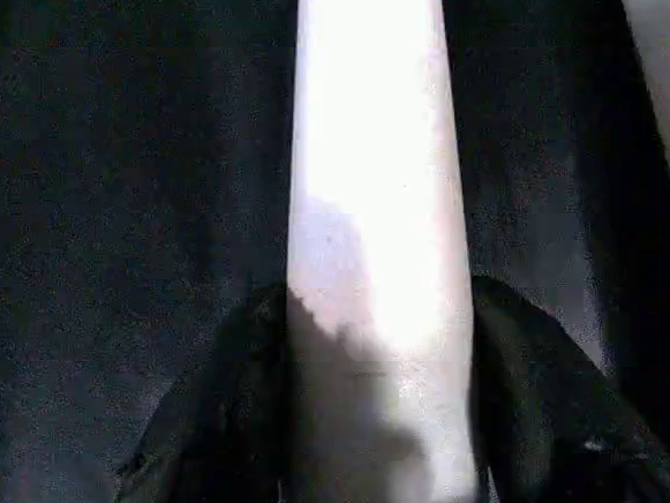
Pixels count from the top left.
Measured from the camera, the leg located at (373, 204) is 9 cm away.
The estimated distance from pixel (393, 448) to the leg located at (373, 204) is 5 cm.
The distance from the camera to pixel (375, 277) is 9 cm.
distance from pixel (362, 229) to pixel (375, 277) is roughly 1 cm
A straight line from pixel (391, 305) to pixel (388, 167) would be 3 cm long.
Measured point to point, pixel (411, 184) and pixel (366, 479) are 6 cm apart.
